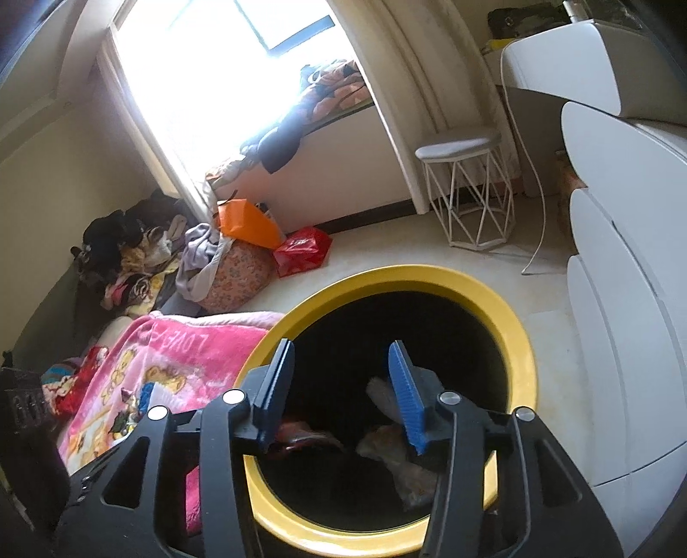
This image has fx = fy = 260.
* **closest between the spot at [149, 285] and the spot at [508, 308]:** spot at [508, 308]
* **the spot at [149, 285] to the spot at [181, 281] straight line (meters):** 0.333
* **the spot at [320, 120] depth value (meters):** 1.174
